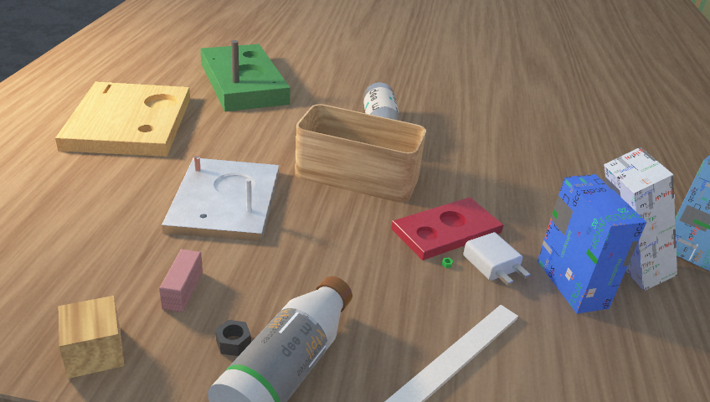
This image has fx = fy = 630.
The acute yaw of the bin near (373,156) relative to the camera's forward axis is 76°.
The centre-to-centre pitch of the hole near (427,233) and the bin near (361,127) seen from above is 14 cm.
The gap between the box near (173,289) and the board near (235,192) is 5 cm.
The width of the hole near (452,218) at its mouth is 3 cm.
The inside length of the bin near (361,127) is 14 cm.
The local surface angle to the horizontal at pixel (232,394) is 90°.
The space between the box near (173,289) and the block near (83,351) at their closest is 4 cm.
